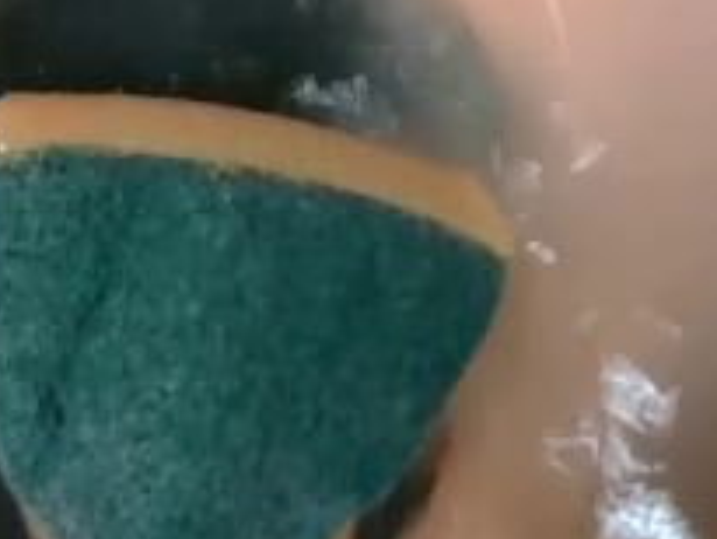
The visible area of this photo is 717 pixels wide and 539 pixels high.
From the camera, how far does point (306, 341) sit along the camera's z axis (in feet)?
0.354

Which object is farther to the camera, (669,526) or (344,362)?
(669,526)

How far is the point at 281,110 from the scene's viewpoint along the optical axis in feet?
0.433

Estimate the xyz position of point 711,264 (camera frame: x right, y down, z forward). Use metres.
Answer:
(0.042, 0.000, 0.143)

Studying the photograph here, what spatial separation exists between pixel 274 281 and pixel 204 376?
1.1 centimetres

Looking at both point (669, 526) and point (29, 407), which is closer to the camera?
point (29, 407)

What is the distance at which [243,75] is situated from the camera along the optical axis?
0.131 meters

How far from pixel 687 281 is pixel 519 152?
27 millimetres

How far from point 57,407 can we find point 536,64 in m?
0.068

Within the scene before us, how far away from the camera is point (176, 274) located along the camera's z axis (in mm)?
105

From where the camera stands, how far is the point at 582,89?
0.451 ft

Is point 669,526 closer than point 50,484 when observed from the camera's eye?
No

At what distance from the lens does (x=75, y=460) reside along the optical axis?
0.354 ft

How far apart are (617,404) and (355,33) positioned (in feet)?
0.182

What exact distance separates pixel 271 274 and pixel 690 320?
2.45 inches

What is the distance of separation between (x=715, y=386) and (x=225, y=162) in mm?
74

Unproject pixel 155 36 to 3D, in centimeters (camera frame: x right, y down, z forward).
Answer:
(-2.3, -2.6, 12.8)

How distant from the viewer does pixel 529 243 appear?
0.139 m

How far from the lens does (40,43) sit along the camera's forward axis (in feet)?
0.415

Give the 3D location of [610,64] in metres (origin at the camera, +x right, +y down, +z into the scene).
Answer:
(0.028, -0.023, 0.137)

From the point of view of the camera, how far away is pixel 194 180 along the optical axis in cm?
10.3
